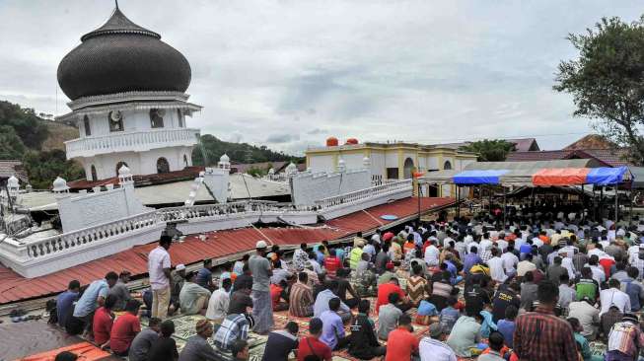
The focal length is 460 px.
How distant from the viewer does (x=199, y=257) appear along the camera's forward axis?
1371cm

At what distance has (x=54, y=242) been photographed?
39.5ft

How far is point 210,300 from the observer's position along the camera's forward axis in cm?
858

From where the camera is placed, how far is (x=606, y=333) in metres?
7.17

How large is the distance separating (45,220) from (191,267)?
29.2 ft

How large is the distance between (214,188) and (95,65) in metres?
8.19

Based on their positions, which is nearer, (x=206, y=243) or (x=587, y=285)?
(x=587, y=285)

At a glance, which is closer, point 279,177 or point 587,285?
point 587,285

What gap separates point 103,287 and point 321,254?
5.45 metres

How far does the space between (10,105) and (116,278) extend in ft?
256

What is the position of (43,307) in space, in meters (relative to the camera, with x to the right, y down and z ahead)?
(-6.38, 2.91, 10.66)

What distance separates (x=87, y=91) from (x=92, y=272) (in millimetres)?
11850

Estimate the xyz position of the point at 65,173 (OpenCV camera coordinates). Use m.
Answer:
(-23.97, -0.69, 43.44)

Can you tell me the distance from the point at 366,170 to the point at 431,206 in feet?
12.3

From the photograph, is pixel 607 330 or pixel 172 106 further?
pixel 172 106

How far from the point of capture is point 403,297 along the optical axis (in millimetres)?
8938

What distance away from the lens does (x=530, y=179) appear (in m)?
17.5

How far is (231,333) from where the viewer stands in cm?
659

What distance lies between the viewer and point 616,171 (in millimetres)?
16266

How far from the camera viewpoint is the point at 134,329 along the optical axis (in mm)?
7152

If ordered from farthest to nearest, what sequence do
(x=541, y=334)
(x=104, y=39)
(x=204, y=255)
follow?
(x=104, y=39) > (x=204, y=255) > (x=541, y=334)

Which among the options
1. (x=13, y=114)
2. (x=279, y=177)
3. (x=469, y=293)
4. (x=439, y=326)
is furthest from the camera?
(x=13, y=114)

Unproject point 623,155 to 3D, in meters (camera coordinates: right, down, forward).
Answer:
(16.26, -1.35, 25.03)
